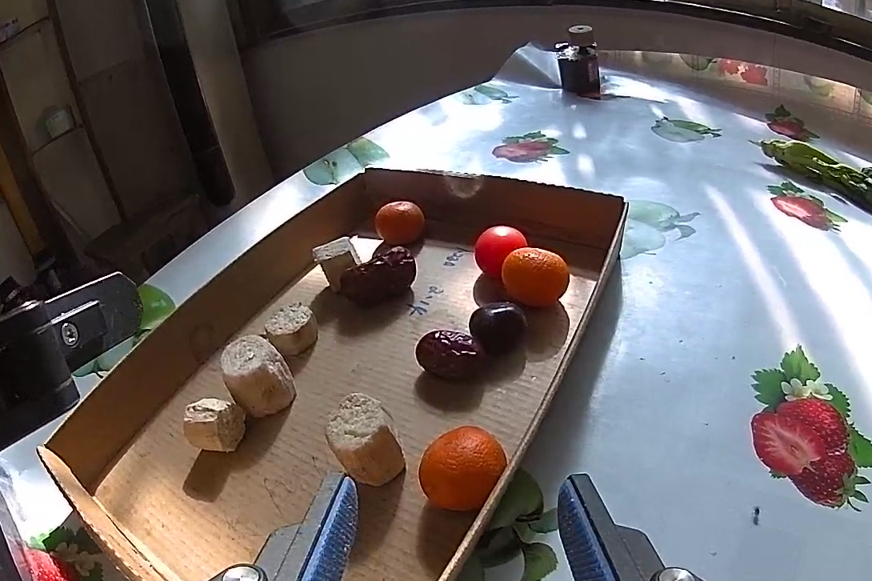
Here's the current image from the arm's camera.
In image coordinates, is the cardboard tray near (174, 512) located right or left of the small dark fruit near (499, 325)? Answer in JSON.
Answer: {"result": "left"}
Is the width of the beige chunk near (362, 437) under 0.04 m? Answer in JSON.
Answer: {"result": true}
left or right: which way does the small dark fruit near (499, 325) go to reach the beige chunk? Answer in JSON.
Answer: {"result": "left"}
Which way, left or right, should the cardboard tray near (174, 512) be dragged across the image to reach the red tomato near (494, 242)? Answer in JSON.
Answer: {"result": "right"}
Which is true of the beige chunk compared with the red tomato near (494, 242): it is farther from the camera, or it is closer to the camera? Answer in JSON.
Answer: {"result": "closer"}
